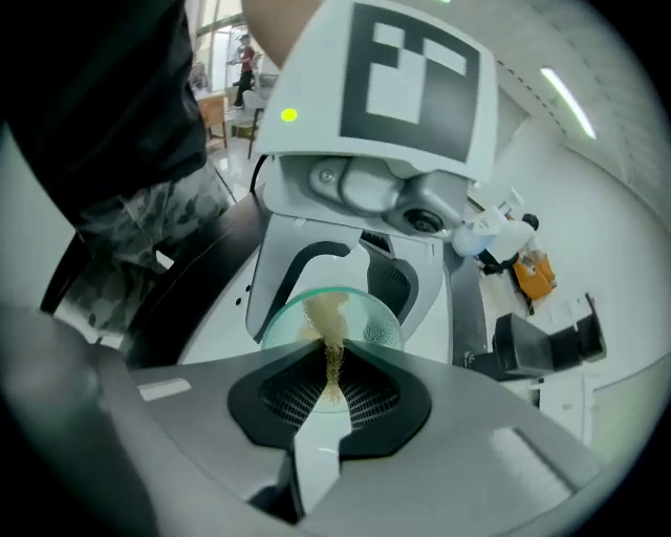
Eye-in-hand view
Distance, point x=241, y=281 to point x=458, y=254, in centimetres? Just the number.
40.1
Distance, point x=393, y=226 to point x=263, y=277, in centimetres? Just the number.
9.5
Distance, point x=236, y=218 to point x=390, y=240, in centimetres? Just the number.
21.8
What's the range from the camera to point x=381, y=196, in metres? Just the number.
0.086
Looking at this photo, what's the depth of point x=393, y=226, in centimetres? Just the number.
10.0
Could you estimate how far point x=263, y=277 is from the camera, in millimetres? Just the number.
104
